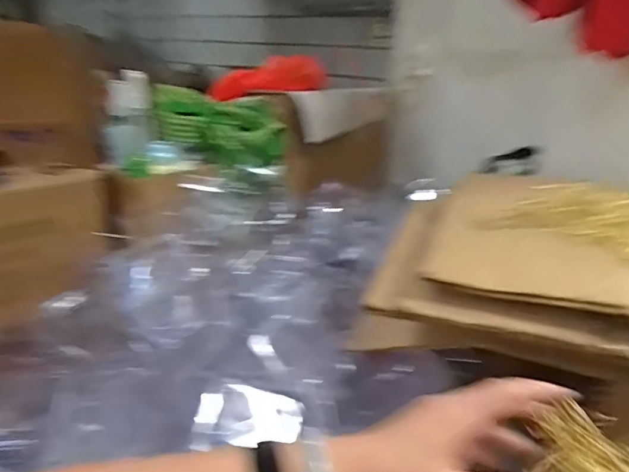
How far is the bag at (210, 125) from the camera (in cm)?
72.2
